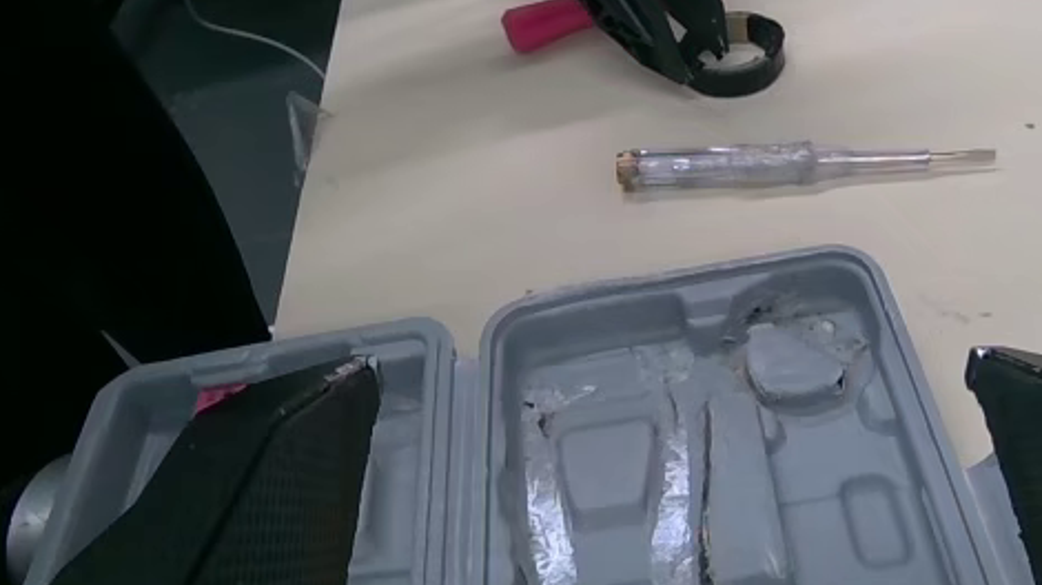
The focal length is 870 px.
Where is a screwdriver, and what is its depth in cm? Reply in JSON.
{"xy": [752, 162], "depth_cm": 30.6}
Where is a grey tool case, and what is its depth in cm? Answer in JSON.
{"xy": [683, 570], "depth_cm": 21.4}
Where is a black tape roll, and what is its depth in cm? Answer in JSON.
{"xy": [723, 83], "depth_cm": 34.1}
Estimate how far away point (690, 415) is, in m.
0.242
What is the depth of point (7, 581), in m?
0.309
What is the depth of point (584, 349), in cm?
26.6
